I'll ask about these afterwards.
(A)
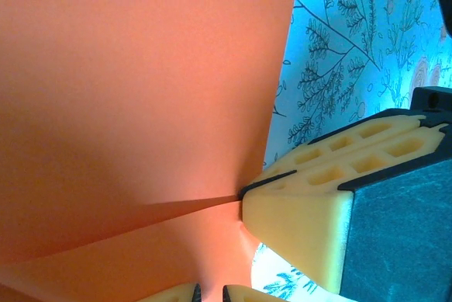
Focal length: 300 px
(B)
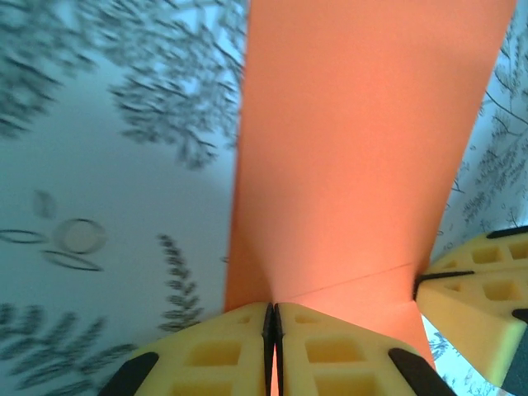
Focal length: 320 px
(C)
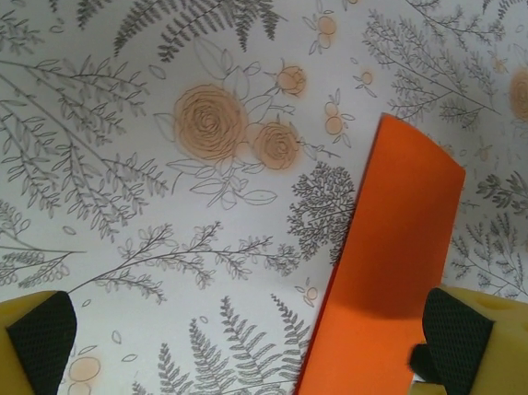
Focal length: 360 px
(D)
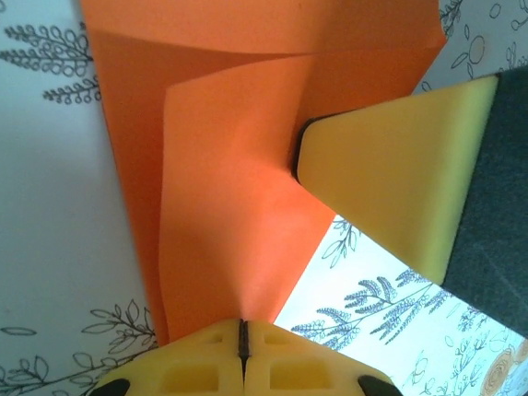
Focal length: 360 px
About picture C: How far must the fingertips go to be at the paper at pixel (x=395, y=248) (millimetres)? 180
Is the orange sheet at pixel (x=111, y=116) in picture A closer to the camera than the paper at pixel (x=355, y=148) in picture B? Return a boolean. true
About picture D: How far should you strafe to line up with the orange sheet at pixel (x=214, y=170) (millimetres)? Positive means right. -7
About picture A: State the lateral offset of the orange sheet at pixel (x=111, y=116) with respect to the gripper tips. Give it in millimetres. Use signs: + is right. -24
